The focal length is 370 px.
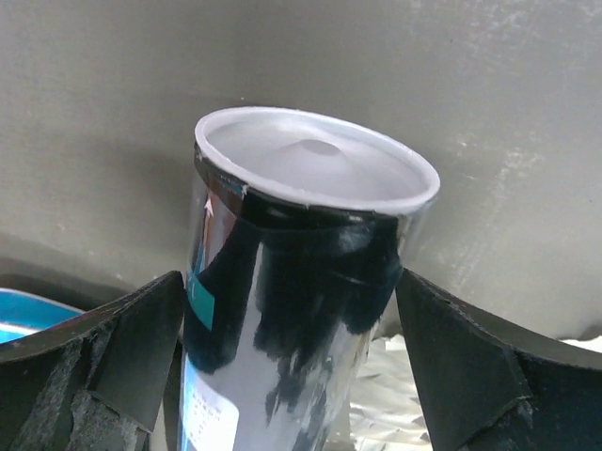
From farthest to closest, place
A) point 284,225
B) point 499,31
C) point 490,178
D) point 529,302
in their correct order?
point 529,302 > point 490,178 > point 499,31 > point 284,225

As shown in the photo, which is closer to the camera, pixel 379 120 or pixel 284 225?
pixel 284 225

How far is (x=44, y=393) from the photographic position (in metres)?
0.064

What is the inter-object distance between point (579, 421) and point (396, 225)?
0.046 metres

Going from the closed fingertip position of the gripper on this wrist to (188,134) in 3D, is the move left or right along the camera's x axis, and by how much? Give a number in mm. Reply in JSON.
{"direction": "left", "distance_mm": 40}

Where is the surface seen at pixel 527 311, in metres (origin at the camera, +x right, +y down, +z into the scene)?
(0.098, 0.036, 0.158)

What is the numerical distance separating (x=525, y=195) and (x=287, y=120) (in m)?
0.090

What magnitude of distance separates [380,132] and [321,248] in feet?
0.223

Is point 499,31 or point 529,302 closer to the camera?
point 499,31

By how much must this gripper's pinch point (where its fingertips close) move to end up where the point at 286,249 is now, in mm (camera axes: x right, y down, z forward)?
(1, -16, -69)

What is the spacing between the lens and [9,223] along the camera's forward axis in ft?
0.586

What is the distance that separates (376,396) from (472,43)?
17.4cm

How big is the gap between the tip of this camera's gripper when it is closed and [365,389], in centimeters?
9.2

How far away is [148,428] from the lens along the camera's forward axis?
0.109 metres

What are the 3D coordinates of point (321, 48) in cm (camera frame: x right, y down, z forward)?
(0.7, -5.9, 12.0)

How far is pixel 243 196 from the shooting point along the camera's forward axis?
77 millimetres

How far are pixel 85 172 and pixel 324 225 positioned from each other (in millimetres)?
130

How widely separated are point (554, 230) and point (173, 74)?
0.153 meters

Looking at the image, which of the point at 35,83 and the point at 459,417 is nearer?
the point at 459,417

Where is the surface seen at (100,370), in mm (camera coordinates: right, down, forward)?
(-45, 32, 82)

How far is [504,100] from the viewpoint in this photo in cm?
11.9

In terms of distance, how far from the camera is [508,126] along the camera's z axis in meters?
0.122

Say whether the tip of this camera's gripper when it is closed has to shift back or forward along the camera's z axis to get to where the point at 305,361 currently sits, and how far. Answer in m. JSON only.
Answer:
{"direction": "back", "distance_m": 0.049}

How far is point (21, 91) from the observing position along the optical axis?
14.4cm

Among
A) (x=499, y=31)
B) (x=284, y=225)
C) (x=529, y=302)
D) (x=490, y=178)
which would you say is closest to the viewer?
(x=284, y=225)

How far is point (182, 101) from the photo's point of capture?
5.34 inches

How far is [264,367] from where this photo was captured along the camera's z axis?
0.101 m
